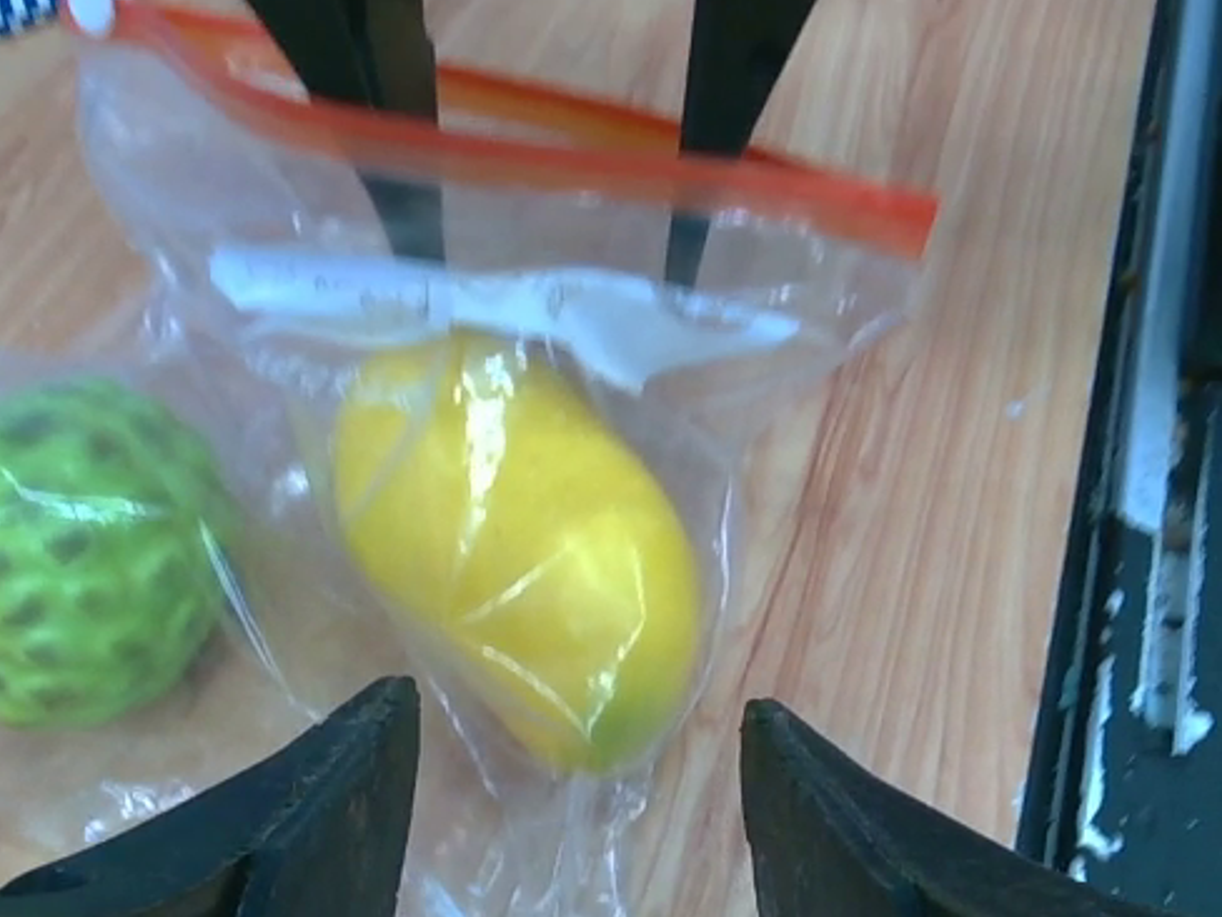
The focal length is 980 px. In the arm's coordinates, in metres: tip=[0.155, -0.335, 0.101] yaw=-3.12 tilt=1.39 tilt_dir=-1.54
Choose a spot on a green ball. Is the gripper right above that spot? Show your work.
Green ball: pixel (56, 529)
Going straight down, the gripper lands at: (614, 857)
Gap right in the image ~ -0.105 m
Gap up in the image ~ 0.045 m
Image right, in the arm's axes = (cos(yaw), sin(yaw)) = (cos(-3.12), sin(-3.12)) = (-1.000, -0.022)
Image up, in the arm's axes = (-sin(yaw), cos(yaw)) = (0.022, -1.000)
Move = gap right * image right + gap up * image up = -0.105 * (-1.000, -0.022) + 0.045 * (0.022, -1.000) = (0.106, -0.043) m
Goal = tip + move = (0.155, -0.335) + (0.106, -0.043) = (0.261, -0.378) m
Length of the move = sqrt(0.106**2 + (-0.043)**2) = 0.114 m
Lined up (within 0.02 m)? 0.114 >= 0.02, so no
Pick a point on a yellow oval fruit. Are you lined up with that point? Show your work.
Yellow oval fruit: pixel (502, 517)
Going straight down, the gripper lands at: (614, 857)
Gap right in the image ~ -0.019 m
Gap up in the image ~ 0.052 m
Image right, in the arm's axes = (cos(yaw), sin(yaw)) = (cos(-3.12), sin(-3.12)) = (-1.000, -0.022)
Image up, in the arm's axes = (-sin(yaw), cos(yaw)) = (0.022, -1.000)
Move = gap right * image right + gap up * image up = -0.019 * (-1.000, -0.022) + 0.052 * (0.022, -1.000) = (0.020, -0.052) m
Goal = tip + move = (0.155, -0.335) + (0.020, -0.052) = (0.175, -0.387) m
Length of the move = sqrt(0.020**2 + (-0.052)**2) = 0.056 m
Lined up (within 0.02 m)? 0.056 >= 0.02, so no
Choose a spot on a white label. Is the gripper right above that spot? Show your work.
White label: pixel (629, 329)
Going straight down, the gripper lands at: (614, 857)
Gap right in the image ~ 0.008 m
Gap up in the image ~ 0.089 m
Image right, in the arm's axes = (cos(yaw), sin(yaw)) = (cos(-3.12), sin(-3.12)) = (-1.000, -0.022)
Image up, in the arm's axes = (-sin(yaw), cos(yaw)) = (0.022, -1.000)
Move = gap right * image right + gap up * image up = 0.008 * (-1.000, -0.022) + 0.089 * (0.022, -1.000) = (-0.006, -0.089) m
Goal = tip + move = (0.155, -0.335) + (-0.006, -0.089) = (0.149, -0.424) m
Length of the move = sqrt((-0.006)**2 + (-0.089)**2) = 0.089 m
Lined up (within 0.02 m)? 0.089 >= 0.02, so no
